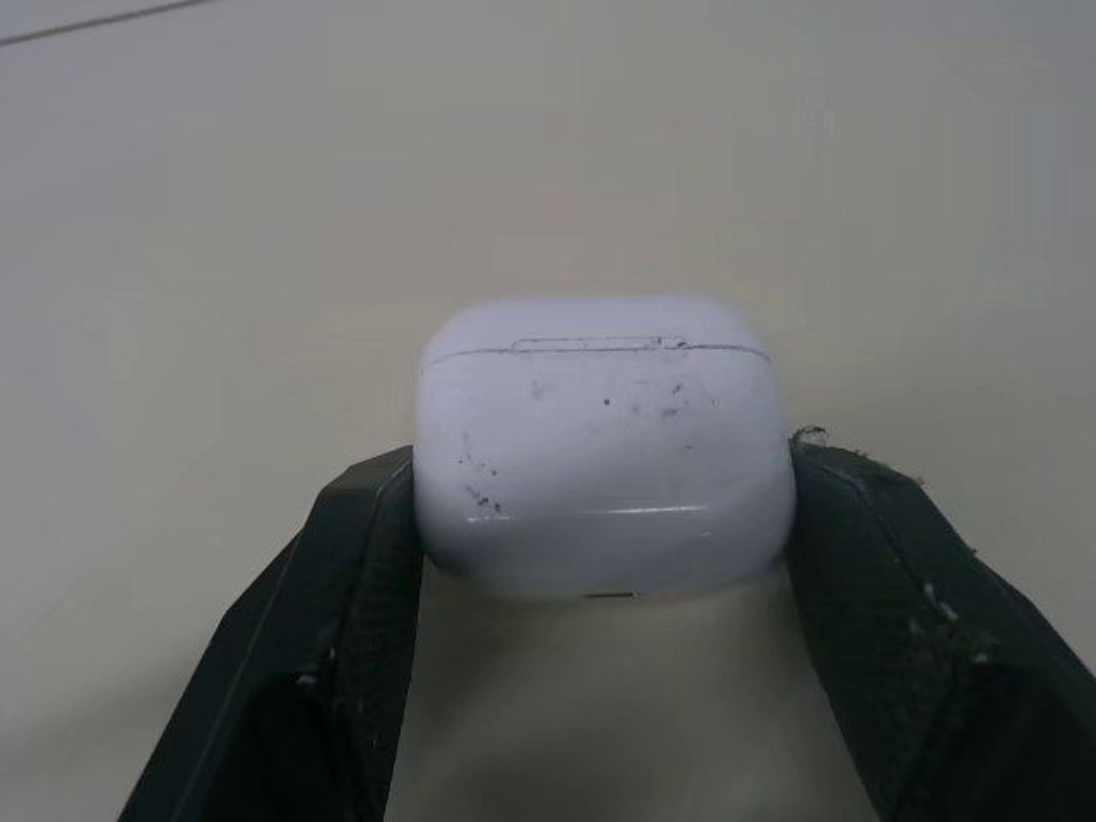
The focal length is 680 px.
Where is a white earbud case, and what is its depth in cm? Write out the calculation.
Location: (603, 449)
Endpoints: (415, 448), (788, 448)
Apparent size = 788 - 415 = 373 px
Real size ≈ 4.7 cm
Depth = focal length · real size / apparent size = 680 · 4.7 / 373 = 8.6 cm
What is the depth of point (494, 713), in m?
0.09
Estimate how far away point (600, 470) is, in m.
0.08
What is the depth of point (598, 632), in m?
0.09
